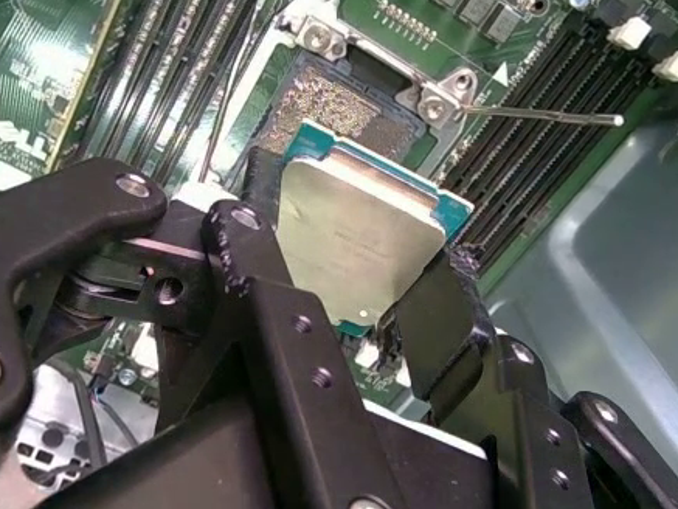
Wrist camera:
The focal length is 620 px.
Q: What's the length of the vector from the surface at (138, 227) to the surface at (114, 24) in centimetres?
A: 10.2
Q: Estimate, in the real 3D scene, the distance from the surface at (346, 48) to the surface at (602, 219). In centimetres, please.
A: 11.1
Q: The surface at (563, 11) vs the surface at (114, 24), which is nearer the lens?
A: surface at (114, 24)
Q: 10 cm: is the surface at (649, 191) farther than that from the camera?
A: yes
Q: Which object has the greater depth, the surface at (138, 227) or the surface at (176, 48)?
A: surface at (176, 48)
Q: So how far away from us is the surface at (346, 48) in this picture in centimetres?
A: 20.3
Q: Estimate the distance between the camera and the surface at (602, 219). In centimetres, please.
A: 22.8
